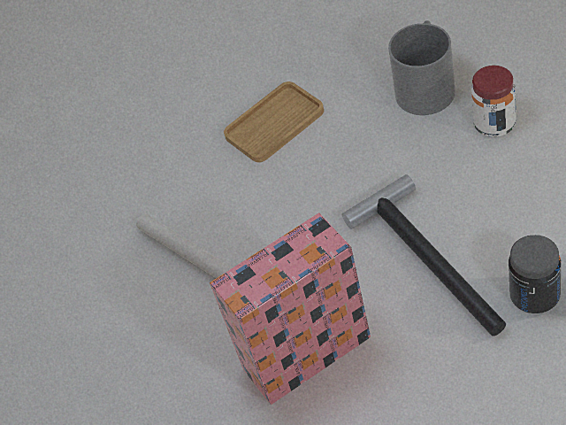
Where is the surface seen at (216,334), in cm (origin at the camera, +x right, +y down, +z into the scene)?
(-9.1, 16.6, 162.1)

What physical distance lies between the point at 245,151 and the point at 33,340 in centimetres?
42.2

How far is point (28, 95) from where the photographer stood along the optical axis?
1980 mm

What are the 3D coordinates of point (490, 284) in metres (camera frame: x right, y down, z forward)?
(0.278, 0.097, 1.594)

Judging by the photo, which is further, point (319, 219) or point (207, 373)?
point (207, 373)

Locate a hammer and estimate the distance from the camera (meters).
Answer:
(423, 248), 1.619 meters

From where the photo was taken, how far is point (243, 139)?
183.0 cm

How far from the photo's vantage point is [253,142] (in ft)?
5.982

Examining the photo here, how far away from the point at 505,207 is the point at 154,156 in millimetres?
547

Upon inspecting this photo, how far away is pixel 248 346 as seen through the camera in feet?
4.705

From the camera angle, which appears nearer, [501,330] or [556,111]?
[501,330]

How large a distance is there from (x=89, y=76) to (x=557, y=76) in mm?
759

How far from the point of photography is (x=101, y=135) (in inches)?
74.54

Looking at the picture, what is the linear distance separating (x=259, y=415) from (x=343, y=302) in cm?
18.9

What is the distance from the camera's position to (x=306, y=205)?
173.2cm

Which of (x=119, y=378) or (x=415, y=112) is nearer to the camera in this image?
(x=119, y=378)

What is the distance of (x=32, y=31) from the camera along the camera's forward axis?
2078 mm

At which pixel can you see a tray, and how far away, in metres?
[273, 121], 1.842 metres

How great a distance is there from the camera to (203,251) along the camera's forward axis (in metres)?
1.682
